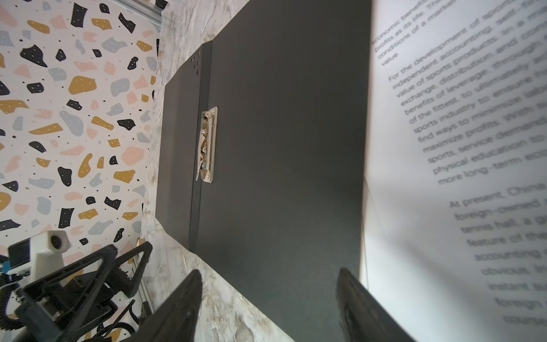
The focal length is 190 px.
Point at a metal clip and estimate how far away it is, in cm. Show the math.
Position in the image: (208, 133)
Endpoints: (203, 180), (209, 110)
Apparent size = sqrt((209 - 203)**2 + (180 - 110)**2) = 70 px
Actual size ~ 9.5 cm
Distance from the camera = focal length * actual size / apparent size = 190 * 9.5 / 70 = 25.8 cm
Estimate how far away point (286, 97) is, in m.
0.17
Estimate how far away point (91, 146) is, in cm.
54.5
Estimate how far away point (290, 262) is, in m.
0.16
